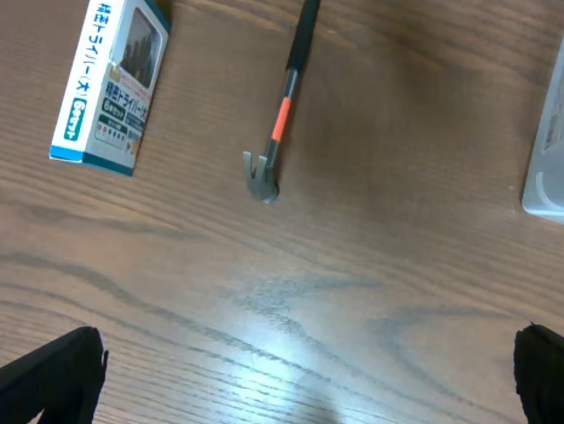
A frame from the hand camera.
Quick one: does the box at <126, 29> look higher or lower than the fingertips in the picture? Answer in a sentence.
The box at <126, 29> is higher in the picture.
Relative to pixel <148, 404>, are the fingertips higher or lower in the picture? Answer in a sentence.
The fingertips are higher in the picture.
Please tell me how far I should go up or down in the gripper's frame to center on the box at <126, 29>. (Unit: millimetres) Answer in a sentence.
The gripper's vertical error to the box at <126, 29>, expressed in its own frame, is 64 millimetres up.
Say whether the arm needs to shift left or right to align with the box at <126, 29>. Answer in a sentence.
In this image, the box at <126, 29> sits on the gripper's left.
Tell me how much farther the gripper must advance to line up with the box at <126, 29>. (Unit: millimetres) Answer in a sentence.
The approach-axis offset between the TCP and the box at <126, 29> is 217 millimetres.
